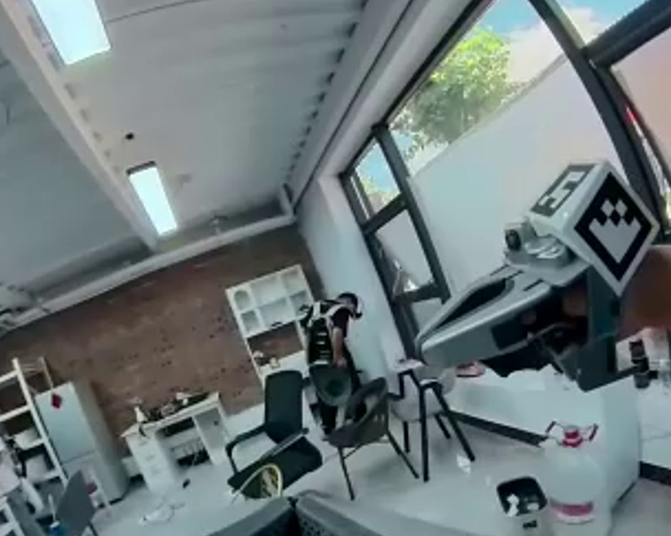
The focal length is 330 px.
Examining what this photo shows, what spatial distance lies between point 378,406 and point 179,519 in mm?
2105

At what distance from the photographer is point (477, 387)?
2479 millimetres

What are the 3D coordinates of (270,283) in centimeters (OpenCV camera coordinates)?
(-88.7, 19.9, 453.0)

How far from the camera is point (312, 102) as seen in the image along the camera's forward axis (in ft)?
9.949

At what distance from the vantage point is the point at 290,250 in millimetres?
4968

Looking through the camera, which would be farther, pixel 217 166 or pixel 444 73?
pixel 217 166

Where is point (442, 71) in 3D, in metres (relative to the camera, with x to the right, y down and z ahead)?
(0.804, -1.470, 2.385)

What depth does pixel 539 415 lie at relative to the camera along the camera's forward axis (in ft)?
6.477

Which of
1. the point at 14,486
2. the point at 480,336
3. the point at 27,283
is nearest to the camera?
the point at 480,336

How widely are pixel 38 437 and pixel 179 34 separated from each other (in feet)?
14.841

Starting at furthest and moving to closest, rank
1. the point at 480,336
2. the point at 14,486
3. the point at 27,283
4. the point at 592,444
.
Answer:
the point at 27,283 > the point at 14,486 > the point at 592,444 > the point at 480,336

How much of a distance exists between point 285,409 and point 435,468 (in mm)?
1216

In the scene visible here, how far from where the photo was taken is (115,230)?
11.461ft

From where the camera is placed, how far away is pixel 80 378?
3600 mm

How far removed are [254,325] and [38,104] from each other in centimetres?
343.8

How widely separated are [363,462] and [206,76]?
3.257 meters

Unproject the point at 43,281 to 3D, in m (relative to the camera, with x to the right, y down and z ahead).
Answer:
(-3.923, 0.008, 3.561)

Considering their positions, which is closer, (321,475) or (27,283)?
(321,475)

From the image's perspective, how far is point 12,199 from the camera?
201.5cm

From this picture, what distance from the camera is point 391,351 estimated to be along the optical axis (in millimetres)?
3877

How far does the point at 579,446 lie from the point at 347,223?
326.2 centimetres

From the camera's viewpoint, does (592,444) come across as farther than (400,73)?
No

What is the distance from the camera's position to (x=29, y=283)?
3.365 m
